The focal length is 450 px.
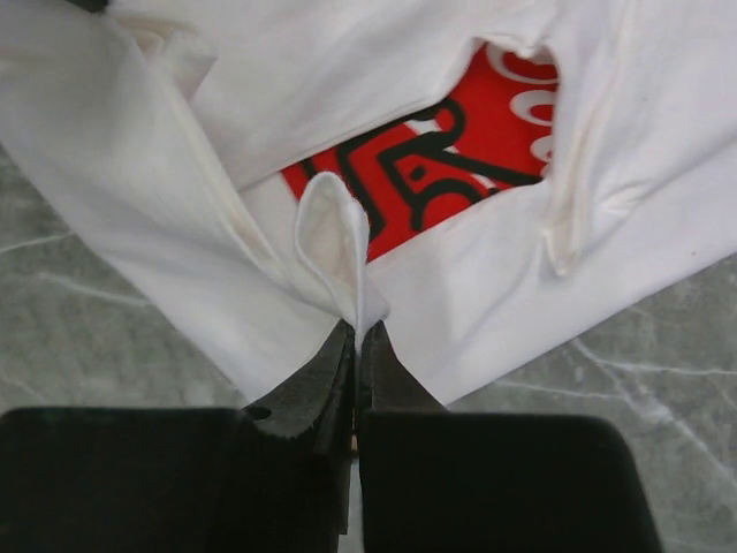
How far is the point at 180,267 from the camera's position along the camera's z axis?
19.4 cm

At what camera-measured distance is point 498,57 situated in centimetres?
22.7

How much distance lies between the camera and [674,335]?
0.255m

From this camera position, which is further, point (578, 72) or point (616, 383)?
point (616, 383)

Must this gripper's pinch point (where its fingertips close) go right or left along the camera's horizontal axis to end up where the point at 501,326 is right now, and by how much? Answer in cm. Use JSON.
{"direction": "right", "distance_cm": 7.4}

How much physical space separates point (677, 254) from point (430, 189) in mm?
142

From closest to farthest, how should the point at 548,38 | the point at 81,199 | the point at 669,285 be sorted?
the point at 81,199 → the point at 548,38 → the point at 669,285

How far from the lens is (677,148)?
23.7 centimetres

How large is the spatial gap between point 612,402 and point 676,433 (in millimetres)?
46

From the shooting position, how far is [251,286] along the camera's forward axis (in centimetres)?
19.3

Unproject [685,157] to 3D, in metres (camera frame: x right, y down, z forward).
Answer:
(0.164, -0.062, 0.238)

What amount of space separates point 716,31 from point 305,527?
294 millimetres

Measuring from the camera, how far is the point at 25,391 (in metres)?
0.247

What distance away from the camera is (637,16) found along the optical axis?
0.226m

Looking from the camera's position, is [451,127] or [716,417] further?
[716,417]

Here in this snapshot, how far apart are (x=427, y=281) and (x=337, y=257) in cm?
10.9

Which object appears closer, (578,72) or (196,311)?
(196,311)

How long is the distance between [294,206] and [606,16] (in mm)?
184

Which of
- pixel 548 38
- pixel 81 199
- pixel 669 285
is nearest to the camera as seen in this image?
pixel 81 199

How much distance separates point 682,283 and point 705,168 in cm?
6.3

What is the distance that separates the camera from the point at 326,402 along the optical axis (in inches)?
3.18

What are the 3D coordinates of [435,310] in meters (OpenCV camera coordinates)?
(0.032, 0.020, 0.247)

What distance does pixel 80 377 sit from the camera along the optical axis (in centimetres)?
24.7

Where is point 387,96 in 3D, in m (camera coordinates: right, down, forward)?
(0.005, -0.090, 0.228)

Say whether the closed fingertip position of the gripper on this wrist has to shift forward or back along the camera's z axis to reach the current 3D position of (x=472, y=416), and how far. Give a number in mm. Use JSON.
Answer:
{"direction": "back", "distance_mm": 116}

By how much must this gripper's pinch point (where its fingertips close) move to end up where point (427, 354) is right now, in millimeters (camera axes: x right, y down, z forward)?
(33, 26, 102)

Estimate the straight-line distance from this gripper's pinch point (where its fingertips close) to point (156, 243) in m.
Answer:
0.100
